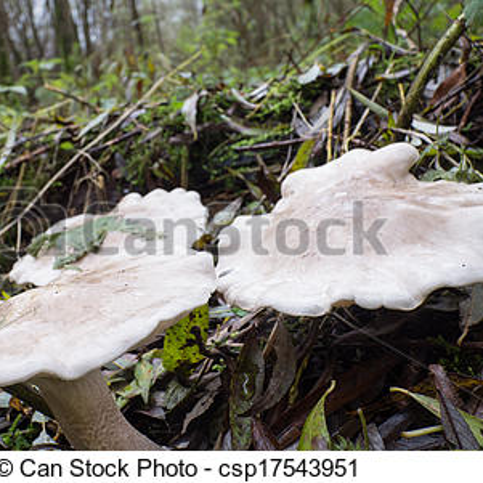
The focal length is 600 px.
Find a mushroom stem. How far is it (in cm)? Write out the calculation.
Pixel: (90, 414)
Endpoints: (39, 377), (156, 450)
Size in pixels = √((156 - 39)² + (450 - 377)²) = 138 px
True size ≈ 5.5 cm
Distance = focal length · true size / size in pixels = 600 · 5.5 / 138 = 23.9 cm
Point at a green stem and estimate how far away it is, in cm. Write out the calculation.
Pixel: (429, 69)
Endpoints: (397, 125), (462, 13)
Size in pixels = √((462 - 397)² + (125 - 13)²) = 129 px
True size ≈ 7.6 cm
Distance = focal length · true size / size in pixels = 600 · 7.6 / 129 = 35.3 cm
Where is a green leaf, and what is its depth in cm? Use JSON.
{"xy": [472, 424], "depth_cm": 21.8}
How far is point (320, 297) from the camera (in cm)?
22.1
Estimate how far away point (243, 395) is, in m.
0.250
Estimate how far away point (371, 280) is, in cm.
22.1
